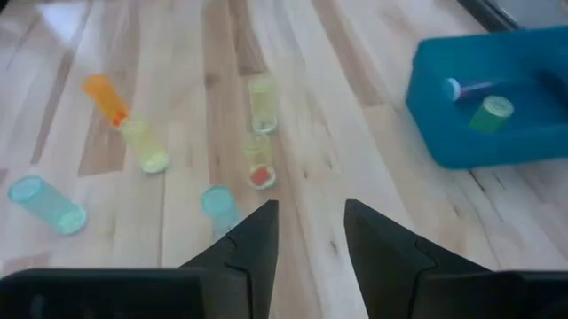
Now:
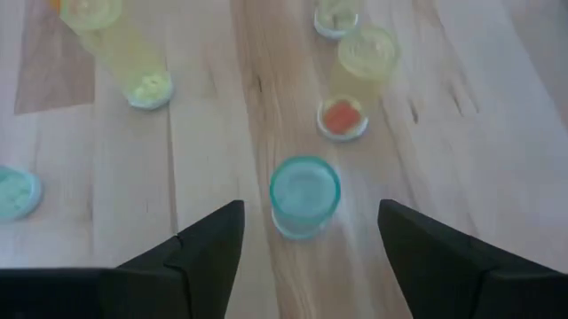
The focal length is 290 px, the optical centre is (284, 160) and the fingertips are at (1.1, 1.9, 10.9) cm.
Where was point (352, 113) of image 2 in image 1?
[266, 174]
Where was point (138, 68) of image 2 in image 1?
[150, 150]
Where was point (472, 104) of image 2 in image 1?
[339, 166]
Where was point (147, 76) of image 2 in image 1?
[155, 154]
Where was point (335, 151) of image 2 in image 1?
[256, 195]
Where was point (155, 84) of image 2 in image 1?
[159, 159]
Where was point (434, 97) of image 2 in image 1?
[317, 164]
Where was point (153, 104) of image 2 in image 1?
[157, 170]
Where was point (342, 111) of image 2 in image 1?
[260, 173]
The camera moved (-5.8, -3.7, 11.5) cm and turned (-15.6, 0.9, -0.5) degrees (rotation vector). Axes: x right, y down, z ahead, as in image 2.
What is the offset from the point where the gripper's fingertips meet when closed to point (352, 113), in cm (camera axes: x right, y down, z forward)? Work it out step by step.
Match in image 1: (266, 174)
Lens distortion: small
With the camera's turn undone = (266, 174) rotated by (15.6, -0.9, 0.5) degrees = (261, 94)
Shift in x = 261 − 352 = -91 px
Pixels from centre = 261 − 284 = -23 px
Depth = (focal length × move right − pixels from centre × move ahead) ÷ shift = (290 × (-5.8) − (-23) × 11.5) ÷ (-91) = (-1682 − (-264.5)) ÷ (-91) = -1417.5 ÷ (-91) = 15.6 cm
Right of the camera = (x − centre x) × depth ÷ focal length = (352 − 284) × 15.6 ÷ 290 = 3.7 cm
Down from the camera = (y − centre y) × depth ÷ focal length = (113 − 160) × 15.6 ÷ 290 = -2.5 cm
From the fingertips = (right, down, depth) − fingertips = (3.7, -2.5, 15.6) − (1.1, 1.9, 10.9) = (2.6, -4.4, 4.7) cm
Between the fingers? no
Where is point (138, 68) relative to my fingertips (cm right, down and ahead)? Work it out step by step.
Match in image 1: (150, 150)
Lens distortion: small
With the camera's turn undone = (150, 150) rotated by (15.6, -0.9, 0.5) degrees = (138, 66)
Shift in y = 66 − 68 = -2 px, too small to triangulate
Estimated depth ≈ 14.3 cm
Right of the camera = (x − centre x) × depth ÷ focal length = (138 − 284) × 14.3 ÷ 290 = -7.2 cm
Down from the camera = (y − centre y) × depth ÷ focal length = (68 − 160) × 14.3 ÷ 290 = -4.5 cm
From the fingertips = (right, down, depth) − fingertips = (-7.2, -4.5, 14.3) − (1.1, 1.9, 10.9) = (-8.3, -6.4, 3.4) cm
Between the fingers? no
